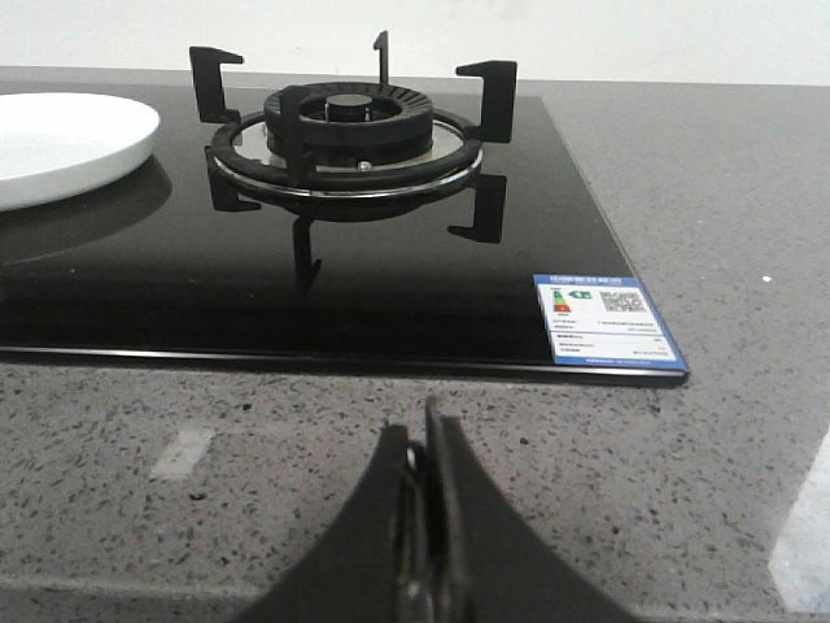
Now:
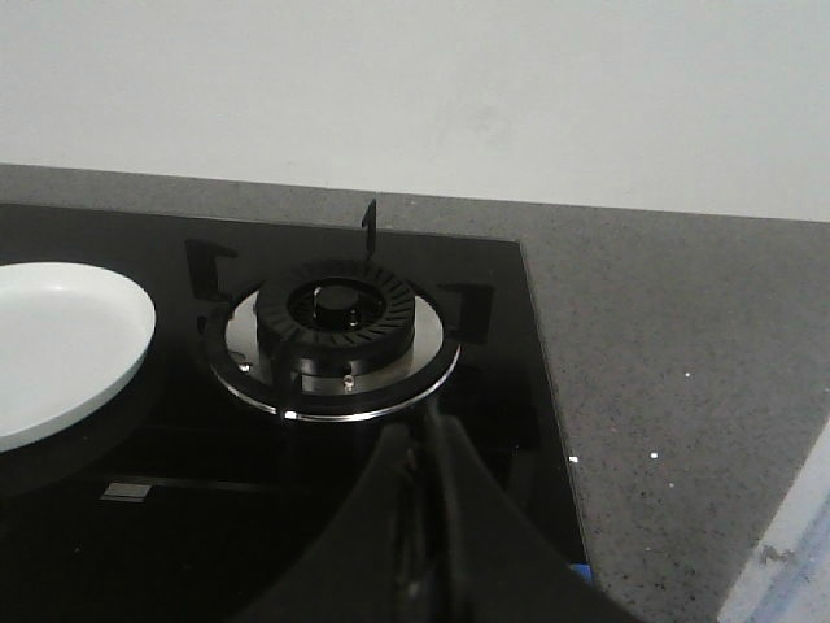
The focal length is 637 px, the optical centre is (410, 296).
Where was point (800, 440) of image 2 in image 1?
out of view
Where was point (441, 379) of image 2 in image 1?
[465, 170]
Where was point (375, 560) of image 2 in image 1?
on the gripper
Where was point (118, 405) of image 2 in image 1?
[121, 189]
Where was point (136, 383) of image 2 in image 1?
[141, 177]
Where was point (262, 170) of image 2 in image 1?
[271, 58]
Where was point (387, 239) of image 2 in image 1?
hidden
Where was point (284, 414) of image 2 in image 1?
[297, 191]
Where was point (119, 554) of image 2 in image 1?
[120, 275]
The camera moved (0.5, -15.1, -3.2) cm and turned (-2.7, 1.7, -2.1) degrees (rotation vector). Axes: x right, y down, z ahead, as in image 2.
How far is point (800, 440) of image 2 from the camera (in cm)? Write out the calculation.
Match in image 1: out of view, so can't triangulate
Depth ≈ 41.6 cm
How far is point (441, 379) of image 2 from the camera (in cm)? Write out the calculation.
Match in image 1: (465, 170)
Lens distortion: small
With the camera's turn undone = (465, 170) rotated by (2.7, -1.7, 2.1) degrees = (452, 141)
Parallax in y = 141 - 379 = -238 px
Pixels from centre = 141 - 296 = -155 px
Depth = (focal length * move down - pixels from centre * move ahead) / parallax = (637 * (-15.1) - (-155) * (-3.2)) / (-238) = (-9618.7 - 496) / (-238) = -10114.7 / (-238) = 42.5 cm
